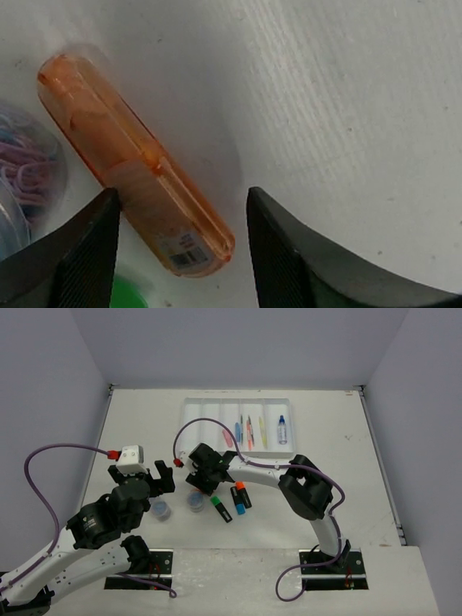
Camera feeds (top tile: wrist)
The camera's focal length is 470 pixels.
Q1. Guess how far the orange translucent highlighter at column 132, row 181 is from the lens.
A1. Approximately 14.3 cm

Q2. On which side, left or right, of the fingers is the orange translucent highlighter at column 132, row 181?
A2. Left

